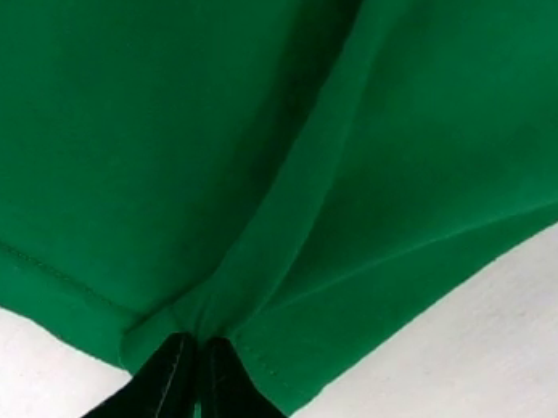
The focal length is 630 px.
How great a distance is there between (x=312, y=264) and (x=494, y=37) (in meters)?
0.06

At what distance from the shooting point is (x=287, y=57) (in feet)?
0.41

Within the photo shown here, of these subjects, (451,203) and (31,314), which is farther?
(31,314)

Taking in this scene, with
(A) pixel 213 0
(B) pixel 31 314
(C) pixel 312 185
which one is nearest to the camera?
(A) pixel 213 0

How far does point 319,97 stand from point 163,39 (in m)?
0.03

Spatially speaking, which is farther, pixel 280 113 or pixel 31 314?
pixel 31 314

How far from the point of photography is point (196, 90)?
127mm

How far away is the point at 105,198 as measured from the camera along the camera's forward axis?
0.14m

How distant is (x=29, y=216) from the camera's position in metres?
0.14

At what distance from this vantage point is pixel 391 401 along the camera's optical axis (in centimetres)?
18.9

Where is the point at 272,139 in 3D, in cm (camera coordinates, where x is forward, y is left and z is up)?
(13.5, 0.2, 1.4)

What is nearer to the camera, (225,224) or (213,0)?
(213,0)

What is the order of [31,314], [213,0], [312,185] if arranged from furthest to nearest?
[31,314] → [312,185] → [213,0]

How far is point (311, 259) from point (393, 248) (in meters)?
0.02

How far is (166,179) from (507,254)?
0.08 metres

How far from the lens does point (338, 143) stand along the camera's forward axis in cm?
13.4

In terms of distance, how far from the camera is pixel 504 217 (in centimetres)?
14.4

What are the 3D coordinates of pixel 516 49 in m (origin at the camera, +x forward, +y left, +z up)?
(0.124, -0.044, 0.029)

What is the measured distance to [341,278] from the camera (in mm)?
150

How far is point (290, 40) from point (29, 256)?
3.19 inches

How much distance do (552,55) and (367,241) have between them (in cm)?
5.1

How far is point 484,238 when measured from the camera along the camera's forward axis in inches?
5.87

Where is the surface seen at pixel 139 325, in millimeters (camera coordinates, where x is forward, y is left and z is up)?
(165, 38, -31)
